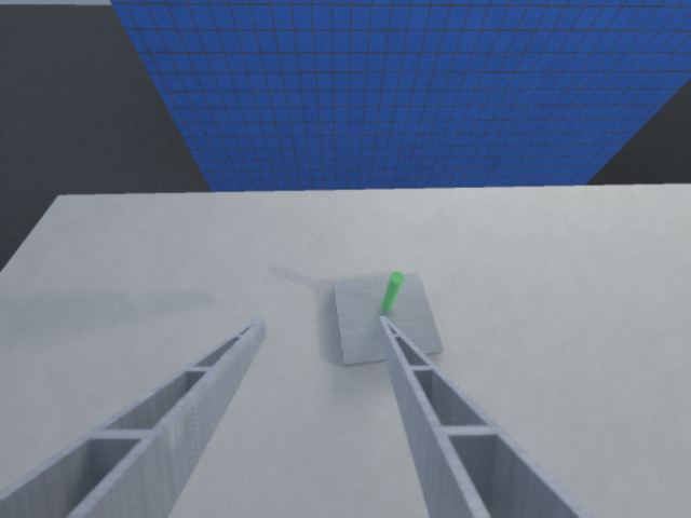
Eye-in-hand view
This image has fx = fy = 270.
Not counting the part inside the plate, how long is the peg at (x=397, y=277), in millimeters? 54
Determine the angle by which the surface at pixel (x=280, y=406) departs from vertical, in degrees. 90
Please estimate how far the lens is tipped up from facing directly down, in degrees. 33
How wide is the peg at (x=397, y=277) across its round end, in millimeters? 10
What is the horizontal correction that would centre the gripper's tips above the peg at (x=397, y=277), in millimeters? 69
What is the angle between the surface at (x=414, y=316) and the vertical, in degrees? 90
